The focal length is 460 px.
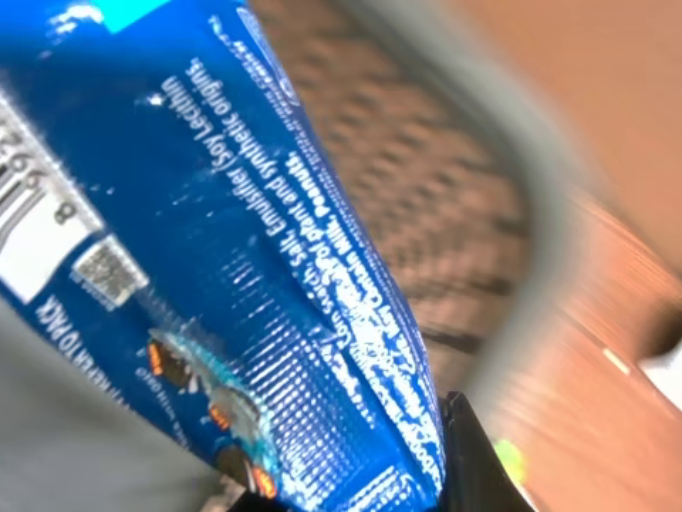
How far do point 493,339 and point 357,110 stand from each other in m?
0.302

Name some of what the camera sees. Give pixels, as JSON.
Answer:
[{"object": "blue packet", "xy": [247, 256]}]

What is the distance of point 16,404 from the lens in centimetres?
35.5

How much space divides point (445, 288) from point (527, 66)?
0.923 ft

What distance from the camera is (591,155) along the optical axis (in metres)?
0.566

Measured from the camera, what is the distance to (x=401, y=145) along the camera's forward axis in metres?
0.529

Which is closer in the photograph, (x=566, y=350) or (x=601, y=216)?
(x=566, y=350)

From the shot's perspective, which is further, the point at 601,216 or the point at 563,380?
the point at 601,216

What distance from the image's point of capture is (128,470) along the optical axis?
1.199 feet

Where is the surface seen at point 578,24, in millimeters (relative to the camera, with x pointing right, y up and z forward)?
(246, 239, 456)

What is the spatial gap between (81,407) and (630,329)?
60.8 centimetres

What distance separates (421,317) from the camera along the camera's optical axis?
491 millimetres

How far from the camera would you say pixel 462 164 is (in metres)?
0.548

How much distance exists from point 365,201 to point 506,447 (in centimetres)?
30.8

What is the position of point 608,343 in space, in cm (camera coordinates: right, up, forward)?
(33.7, -11.0, 55.4)

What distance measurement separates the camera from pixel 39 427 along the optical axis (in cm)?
35.6

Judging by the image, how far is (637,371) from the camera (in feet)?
1.828

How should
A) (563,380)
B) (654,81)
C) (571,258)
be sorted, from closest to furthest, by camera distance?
(654,81), (563,380), (571,258)
